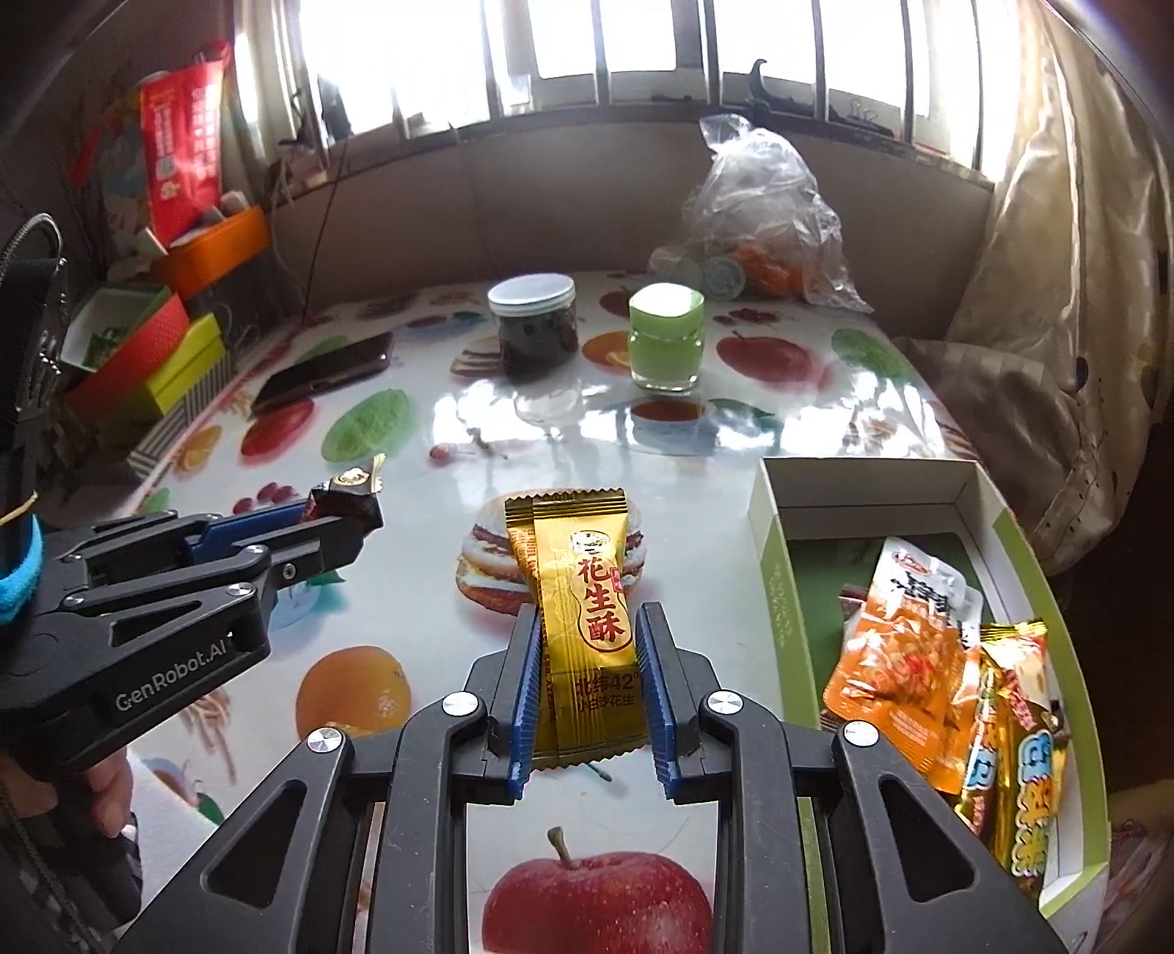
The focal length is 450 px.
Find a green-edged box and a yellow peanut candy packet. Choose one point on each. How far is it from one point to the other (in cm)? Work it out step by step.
Green-edged box: at (821, 514), depth ≈ 21.9 cm
Yellow peanut candy packet: at (580, 528), depth ≈ 13.4 cm
Difference across the image ≈ 12.8 cm
Depth difference = 21.9 - 13.4 = 8.5 cm
Total distance = √(difference across the image² + depth difference²) = √(12.8² + 8.5²) = 15.4 cm
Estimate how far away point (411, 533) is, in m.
0.241
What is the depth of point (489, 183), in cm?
47.4
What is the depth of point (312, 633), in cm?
19.8
